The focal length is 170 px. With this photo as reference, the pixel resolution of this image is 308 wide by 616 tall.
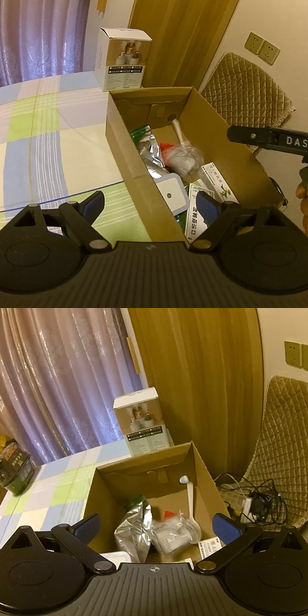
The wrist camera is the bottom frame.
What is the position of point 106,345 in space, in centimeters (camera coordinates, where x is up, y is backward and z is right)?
(91.2, -113.0, -36.4)

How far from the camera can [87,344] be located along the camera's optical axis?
3.639 ft

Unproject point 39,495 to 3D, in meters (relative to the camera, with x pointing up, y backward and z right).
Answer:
(-0.119, -0.556, -0.427)

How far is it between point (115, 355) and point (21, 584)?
1470mm

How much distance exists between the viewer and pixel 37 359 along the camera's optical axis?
3.498 ft

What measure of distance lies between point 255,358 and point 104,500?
758 mm

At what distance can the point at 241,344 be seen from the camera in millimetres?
520

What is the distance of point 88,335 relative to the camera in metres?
1.06

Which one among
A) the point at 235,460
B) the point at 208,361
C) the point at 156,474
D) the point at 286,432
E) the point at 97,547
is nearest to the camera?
the point at 97,547

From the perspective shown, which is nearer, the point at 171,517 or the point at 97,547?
the point at 97,547

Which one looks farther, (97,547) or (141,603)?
(97,547)

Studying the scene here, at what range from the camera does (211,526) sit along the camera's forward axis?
33.5cm

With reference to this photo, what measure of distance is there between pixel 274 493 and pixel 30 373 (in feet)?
6.00

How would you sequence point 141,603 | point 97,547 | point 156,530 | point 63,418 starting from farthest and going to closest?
1. point 63,418
2. point 156,530
3. point 97,547
4. point 141,603

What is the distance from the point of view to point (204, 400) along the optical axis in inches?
25.81

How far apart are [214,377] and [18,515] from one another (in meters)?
0.90

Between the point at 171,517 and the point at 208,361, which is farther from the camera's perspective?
the point at 208,361

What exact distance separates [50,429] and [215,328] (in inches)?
59.35

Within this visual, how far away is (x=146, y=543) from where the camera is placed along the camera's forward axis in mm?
305

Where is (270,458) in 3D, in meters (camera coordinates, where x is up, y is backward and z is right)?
(0.022, -0.619, 0.481)

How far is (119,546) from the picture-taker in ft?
0.94

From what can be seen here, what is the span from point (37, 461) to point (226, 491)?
178.3 cm

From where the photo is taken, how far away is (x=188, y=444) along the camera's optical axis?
1.153ft
